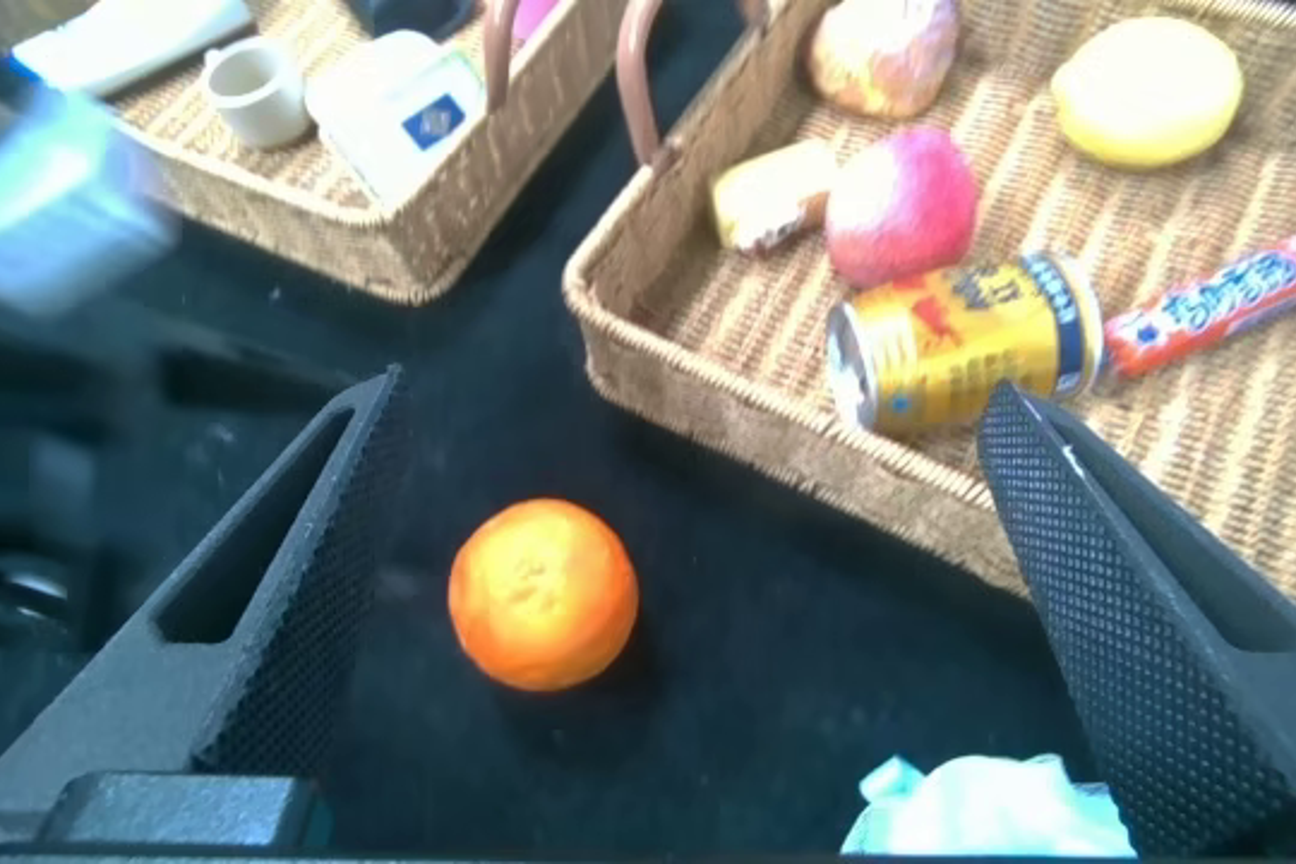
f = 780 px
<question>I need the width of the round orange at <543, 584>.
1. 4.1 cm
2. 6.9 cm
3. 2.5 cm</question>
<answer>2</answer>
<question>How far is the can at <949, 332> from where the picture was taken?
1. 30.3 cm
2. 108.1 cm
3. 16.0 cm
4. 57.2 cm</question>
<answer>1</answer>
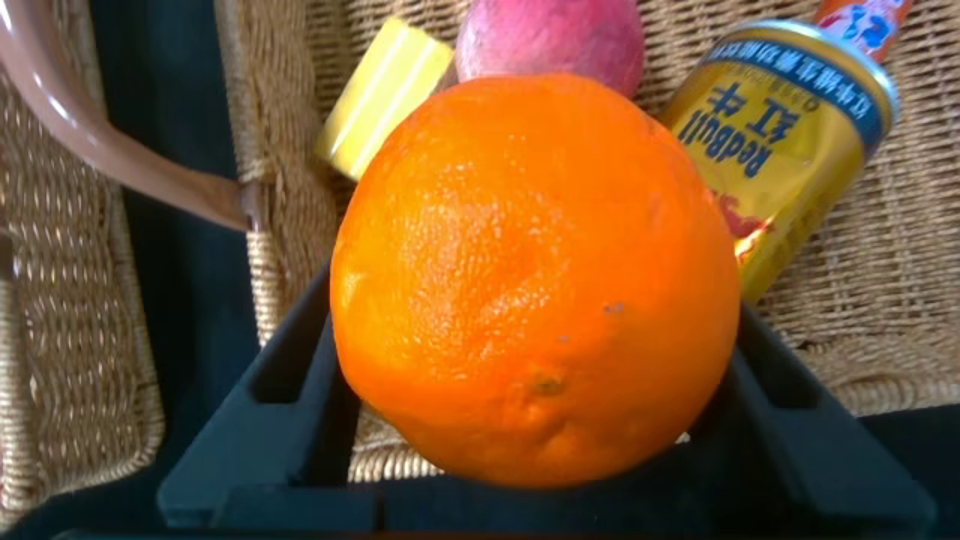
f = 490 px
<question>I need the width of the round orange fruit.
1. 2.9 cm
2. 1.4 cm
3. 6.4 cm
4. 14.0 cm</question>
<answer>3</answer>
<question>How far is the round orange fruit from where the picture was taken?
1. 19.6 cm
2. 11.3 cm
3. 6.5 cm
4. 34.0 cm</question>
<answer>3</answer>
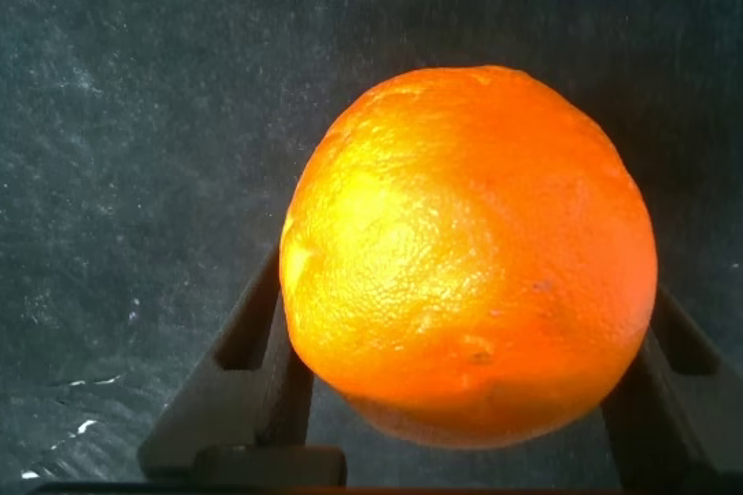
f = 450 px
<question>How far is the round orange fruit from where the picture was taken?
1. 6.2 cm
2. 9.9 cm</question>
<answer>1</answer>
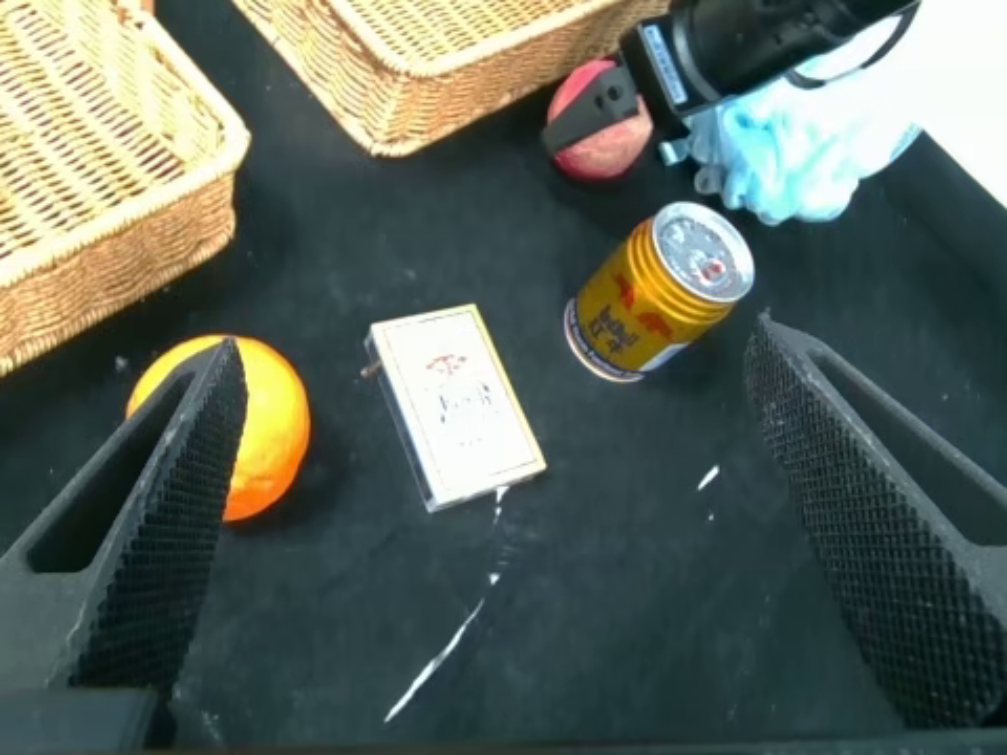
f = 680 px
<question>How far is the orange from where the picture was taken?
1. 47.0 cm
2. 25.7 cm</question>
<answer>2</answer>
